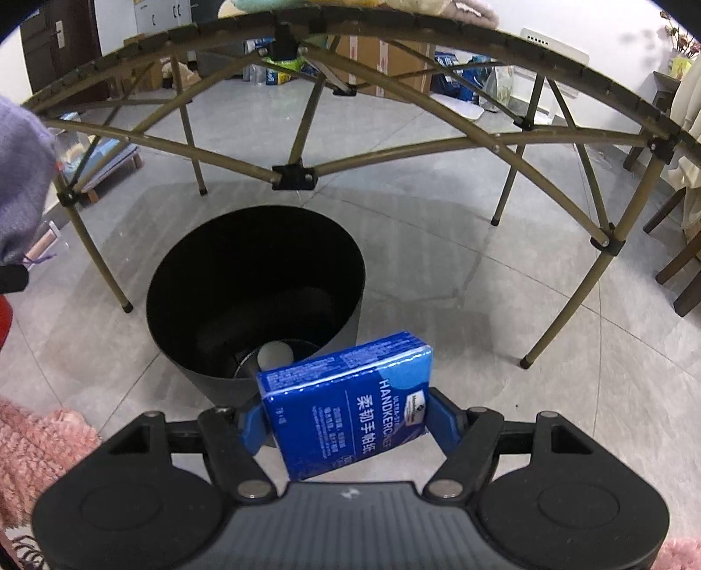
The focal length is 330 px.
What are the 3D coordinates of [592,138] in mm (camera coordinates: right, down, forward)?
(241, -179, 224)

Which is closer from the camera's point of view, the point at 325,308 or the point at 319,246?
the point at 319,246

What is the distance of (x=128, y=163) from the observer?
1.00m

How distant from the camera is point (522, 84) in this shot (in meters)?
1.38

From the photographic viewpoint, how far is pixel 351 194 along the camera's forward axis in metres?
0.83

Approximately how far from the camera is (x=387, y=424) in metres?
0.13

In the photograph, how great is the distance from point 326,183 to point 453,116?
673 millimetres

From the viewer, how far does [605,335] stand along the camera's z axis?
0.60m

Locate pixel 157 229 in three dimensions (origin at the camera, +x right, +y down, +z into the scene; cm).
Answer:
(-52.4, -23.2, 74.0)

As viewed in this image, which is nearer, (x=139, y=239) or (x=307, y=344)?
(x=307, y=344)

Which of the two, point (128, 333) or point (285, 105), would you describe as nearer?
point (128, 333)

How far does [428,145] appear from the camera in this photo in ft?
0.92

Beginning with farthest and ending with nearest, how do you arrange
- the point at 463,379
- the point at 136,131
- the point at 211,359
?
the point at 463,379 > the point at 211,359 > the point at 136,131

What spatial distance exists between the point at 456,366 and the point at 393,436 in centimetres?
45.5

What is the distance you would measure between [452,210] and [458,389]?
508mm

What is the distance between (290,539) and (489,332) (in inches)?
24.28

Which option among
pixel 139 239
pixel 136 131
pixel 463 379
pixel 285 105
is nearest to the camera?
pixel 136 131

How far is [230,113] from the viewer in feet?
4.16

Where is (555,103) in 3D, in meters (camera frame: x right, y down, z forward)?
(1.191, -1.247, 1.322)

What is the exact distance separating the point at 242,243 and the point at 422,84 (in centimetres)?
159.3

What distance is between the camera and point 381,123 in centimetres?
116.0

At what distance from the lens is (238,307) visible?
0.45 m

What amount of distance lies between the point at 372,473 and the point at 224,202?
2.486ft
